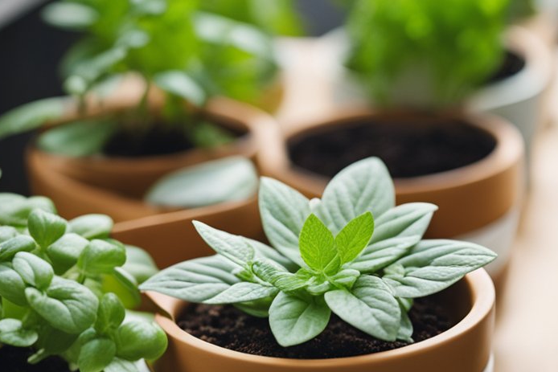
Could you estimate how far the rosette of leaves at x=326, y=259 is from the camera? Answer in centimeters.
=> I'd estimate 73.1 cm.
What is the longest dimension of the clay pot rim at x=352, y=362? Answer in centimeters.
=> It's about 12.8 cm long.
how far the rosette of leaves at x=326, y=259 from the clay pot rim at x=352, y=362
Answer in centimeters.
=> About 4.5 cm apart.
